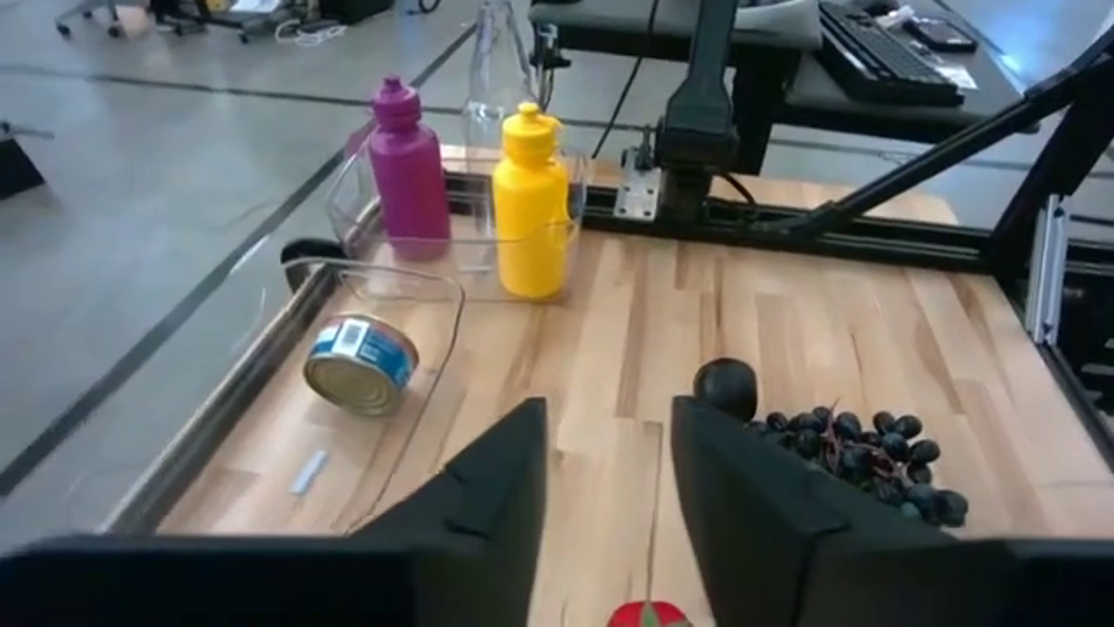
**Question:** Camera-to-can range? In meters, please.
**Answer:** ~0.430 meters

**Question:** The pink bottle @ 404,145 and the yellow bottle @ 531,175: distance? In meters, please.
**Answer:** ~0.147 meters

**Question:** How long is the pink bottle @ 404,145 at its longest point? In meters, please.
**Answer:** ~0.190 meters

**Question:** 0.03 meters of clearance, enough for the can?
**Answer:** no

